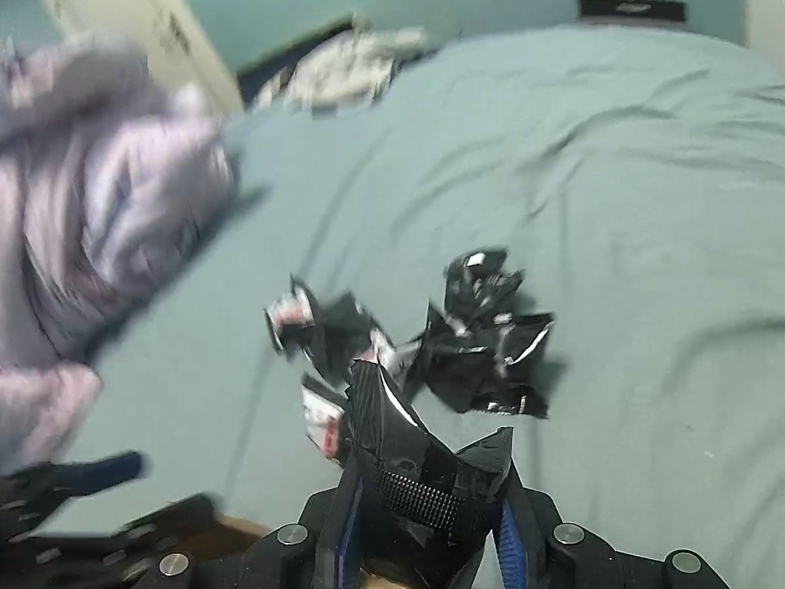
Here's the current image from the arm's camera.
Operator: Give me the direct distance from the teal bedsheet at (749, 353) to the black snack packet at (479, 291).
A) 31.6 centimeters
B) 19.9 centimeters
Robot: B) 19.9 centimeters
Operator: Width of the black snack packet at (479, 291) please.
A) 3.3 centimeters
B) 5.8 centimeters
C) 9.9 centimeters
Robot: B) 5.8 centimeters
